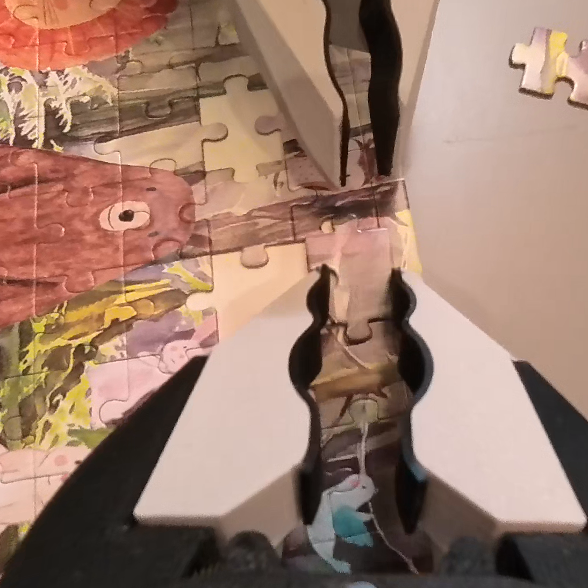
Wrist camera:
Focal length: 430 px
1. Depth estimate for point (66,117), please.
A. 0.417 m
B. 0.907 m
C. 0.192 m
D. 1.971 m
C
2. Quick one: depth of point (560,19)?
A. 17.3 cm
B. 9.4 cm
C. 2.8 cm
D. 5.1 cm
A
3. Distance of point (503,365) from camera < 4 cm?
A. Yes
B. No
B
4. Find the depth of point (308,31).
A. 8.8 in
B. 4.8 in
B
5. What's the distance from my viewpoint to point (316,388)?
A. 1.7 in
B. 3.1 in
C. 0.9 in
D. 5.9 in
D
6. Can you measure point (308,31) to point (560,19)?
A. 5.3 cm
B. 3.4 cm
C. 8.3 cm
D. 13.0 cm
D
